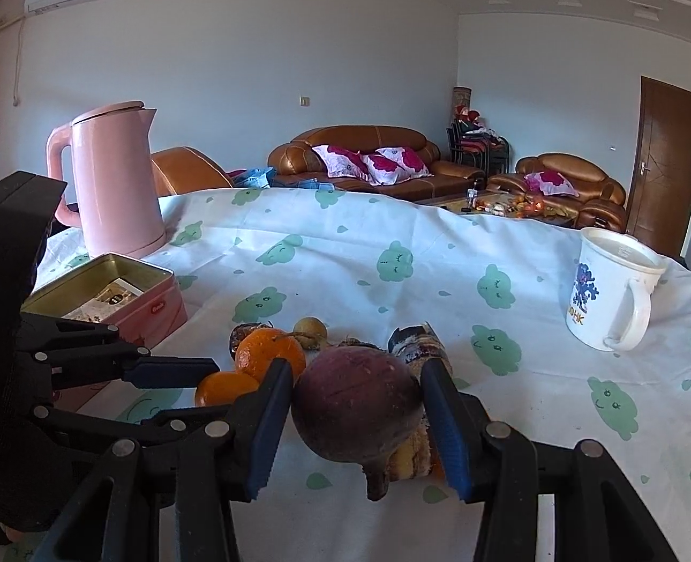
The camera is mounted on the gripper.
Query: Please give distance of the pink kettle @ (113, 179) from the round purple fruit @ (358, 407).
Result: Approx. 45.0 cm.
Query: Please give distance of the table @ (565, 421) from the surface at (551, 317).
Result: Approx. 14.5 cm.
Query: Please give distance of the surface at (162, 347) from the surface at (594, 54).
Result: Approx. 459.6 cm.
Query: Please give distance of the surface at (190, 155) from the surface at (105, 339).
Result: Approx. 147.8 cm.
